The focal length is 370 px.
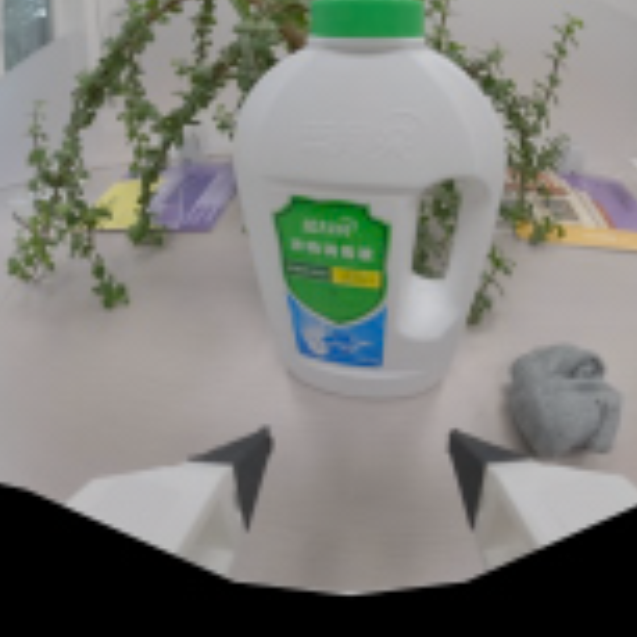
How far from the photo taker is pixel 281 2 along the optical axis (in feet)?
0.719

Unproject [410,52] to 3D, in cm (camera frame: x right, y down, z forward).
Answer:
(3.1, -9.2, 9.9)

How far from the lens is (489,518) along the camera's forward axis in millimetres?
88

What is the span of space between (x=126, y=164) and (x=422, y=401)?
66.4 centimetres

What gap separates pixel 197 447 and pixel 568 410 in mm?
242

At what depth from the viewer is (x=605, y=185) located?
428mm

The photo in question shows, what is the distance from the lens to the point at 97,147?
583mm

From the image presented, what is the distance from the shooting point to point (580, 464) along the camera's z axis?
7.51 inches

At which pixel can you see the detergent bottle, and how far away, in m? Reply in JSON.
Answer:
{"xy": [368, 206], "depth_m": 0.138}

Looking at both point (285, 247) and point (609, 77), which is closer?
point (285, 247)

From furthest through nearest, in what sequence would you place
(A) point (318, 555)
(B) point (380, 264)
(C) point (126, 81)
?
(C) point (126, 81) → (A) point (318, 555) → (B) point (380, 264)

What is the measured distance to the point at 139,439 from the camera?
0.784ft

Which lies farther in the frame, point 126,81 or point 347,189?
point 126,81

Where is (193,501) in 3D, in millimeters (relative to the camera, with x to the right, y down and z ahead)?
(-34, 50, 84)

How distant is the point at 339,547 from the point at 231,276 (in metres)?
0.259

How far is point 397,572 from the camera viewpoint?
170mm

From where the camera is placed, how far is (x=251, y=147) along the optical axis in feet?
0.444

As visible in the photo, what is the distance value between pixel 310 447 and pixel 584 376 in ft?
0.627
